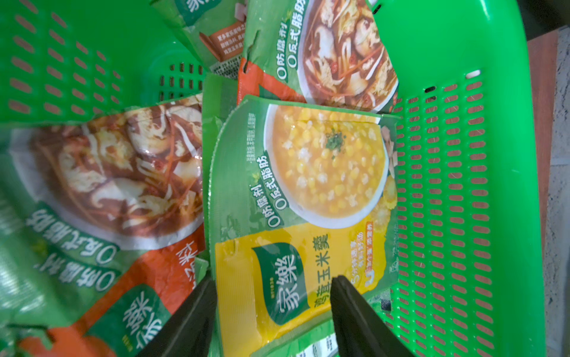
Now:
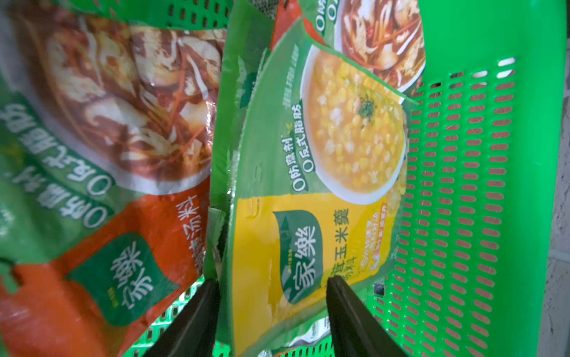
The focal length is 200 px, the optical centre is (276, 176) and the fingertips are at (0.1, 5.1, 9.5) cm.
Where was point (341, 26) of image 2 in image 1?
[304, 70]
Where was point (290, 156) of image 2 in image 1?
[261, 199]
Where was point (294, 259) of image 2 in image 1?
[277, 286]
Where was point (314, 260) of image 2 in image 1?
[296, 284]
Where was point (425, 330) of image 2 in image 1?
[434, 333]
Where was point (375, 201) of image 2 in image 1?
[357, 222]
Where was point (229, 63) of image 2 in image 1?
[207, 125]
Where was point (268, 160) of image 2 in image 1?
[239, 207]
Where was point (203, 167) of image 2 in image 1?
[198, 214]
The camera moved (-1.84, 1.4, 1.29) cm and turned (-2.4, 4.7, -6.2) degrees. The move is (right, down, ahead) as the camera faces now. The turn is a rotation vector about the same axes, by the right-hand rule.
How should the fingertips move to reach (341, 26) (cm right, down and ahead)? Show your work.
Same point in image 1: (304, 70)
Lens distortion: small, but non-square pixels can throw off triangulation
Depth by eye ~ 10.0 cm
Right of the camera ~ 3.3 cm
Down from the camera ~ -6.9 cm
Offset = (right, down, depth) - fingertips = (3.3, -6.9, 10.0) - (0.1, 5.1, 9.5) = (3.2, -12.0, 0.5) cm
Would the fingertips close on that exact spot? no
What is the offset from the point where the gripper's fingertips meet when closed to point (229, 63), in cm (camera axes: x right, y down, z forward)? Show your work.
Same point in image 1: (207, 125)
Lens distortion: small, but non-square pixels can throw off triangulation
Depth by eye ~ 8.8 cm
Right of the camera ~ -2.1 cm
Down from the camera ~ -4.6 cm
Offset = (right, down, depth) - fingertips = (-2.1, -4.6, 8.8) - (0.1, 5.1, 9.5) = (-2.2, -9.7, -0.7) cm
Would the fingertips close on that exact spot? no
